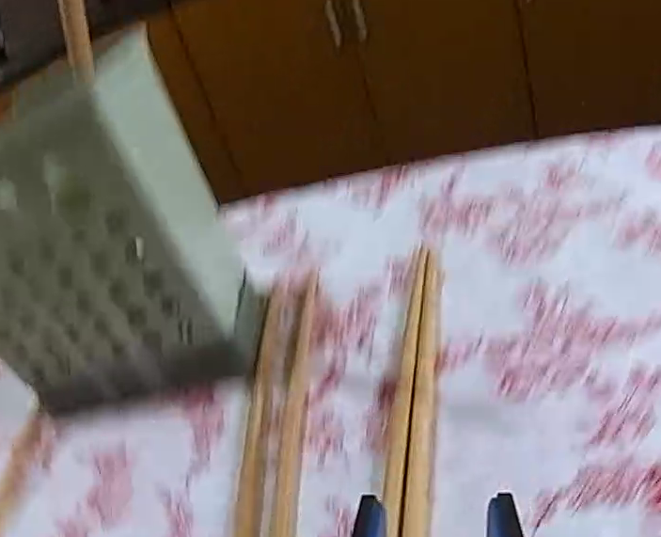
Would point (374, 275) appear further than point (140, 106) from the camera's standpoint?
Yes

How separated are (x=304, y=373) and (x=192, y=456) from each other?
59 mm

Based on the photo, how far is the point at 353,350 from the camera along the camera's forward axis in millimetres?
245

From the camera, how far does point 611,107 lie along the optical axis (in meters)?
1.330

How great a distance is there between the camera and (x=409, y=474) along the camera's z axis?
0.183 meters

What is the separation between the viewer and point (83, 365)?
256 millimetres

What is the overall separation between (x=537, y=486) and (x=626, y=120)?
144.7cm

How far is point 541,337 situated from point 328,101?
1.255 meters

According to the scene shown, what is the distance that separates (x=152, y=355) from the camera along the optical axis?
24.9 centimetres

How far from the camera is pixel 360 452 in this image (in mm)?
201

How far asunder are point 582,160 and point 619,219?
0.065 meters

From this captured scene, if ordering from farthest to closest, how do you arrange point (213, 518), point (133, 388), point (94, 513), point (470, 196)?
point (470, 196) > point (133, 388) > point (94, 513) > point (213, 518)

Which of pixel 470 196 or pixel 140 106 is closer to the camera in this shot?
pixel 140 106

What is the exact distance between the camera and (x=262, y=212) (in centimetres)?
36.9

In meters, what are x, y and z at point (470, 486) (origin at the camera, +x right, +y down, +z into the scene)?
(0.045, 0.071, 0.175)

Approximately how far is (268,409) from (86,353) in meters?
0.093

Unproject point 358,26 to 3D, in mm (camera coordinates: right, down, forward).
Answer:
(45, -567, 1272)

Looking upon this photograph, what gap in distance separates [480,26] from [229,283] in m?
1.209

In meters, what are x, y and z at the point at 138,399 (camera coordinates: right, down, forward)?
(-0.095, 0.059, 0.265)

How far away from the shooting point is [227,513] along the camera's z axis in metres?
0.198

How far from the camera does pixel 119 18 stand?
126.2cm

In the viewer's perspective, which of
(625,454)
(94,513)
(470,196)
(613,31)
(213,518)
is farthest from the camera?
(613,31)

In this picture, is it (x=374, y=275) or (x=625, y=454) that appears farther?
(x=374, y=275)
